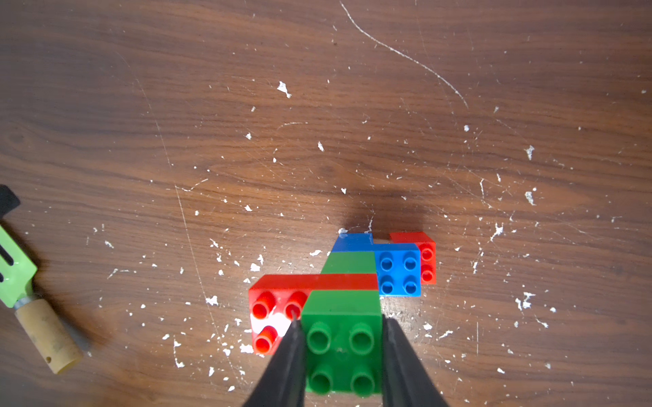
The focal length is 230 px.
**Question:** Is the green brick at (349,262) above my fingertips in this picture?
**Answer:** Yes

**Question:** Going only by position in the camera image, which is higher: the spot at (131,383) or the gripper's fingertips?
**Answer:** The gripper's fingertips

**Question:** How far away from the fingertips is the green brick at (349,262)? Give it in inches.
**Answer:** Around 1.8 inches

